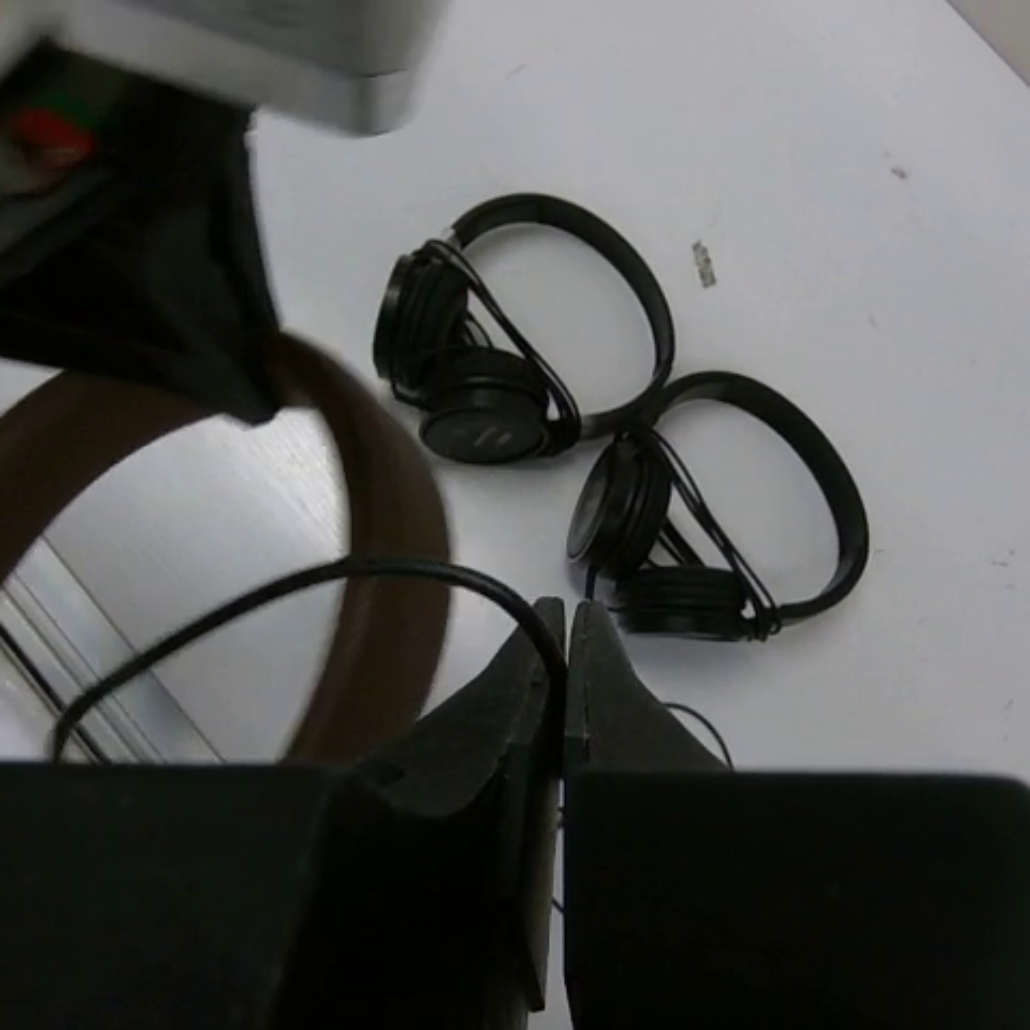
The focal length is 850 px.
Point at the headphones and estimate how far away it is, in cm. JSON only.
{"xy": [486, 398], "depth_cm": 40.6}
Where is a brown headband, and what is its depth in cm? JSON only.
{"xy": [76, 428], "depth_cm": 21.4}
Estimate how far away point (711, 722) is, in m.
0.453
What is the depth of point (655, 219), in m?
0.525
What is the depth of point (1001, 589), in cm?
50.8
